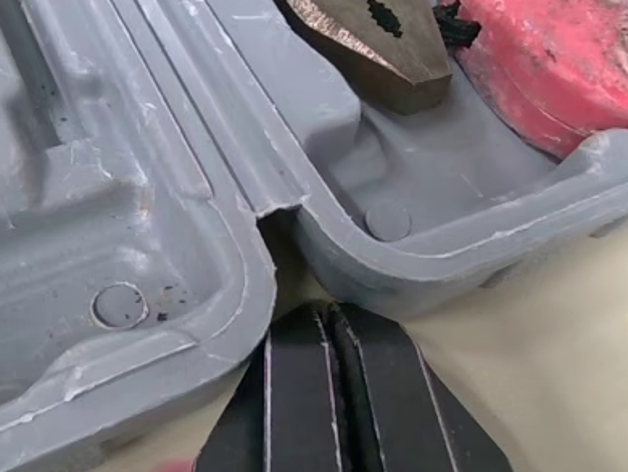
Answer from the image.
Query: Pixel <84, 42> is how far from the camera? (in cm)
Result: roughly 10.2 centimeters
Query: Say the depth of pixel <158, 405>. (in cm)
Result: roughly 7.0 centimeters
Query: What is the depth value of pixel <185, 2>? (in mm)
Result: roughly 108 millimeters
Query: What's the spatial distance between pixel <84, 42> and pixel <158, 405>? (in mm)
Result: roughly 63 millimeters
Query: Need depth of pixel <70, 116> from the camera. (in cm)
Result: roughly 9.9 centimeters
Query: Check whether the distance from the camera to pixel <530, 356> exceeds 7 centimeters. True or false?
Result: true
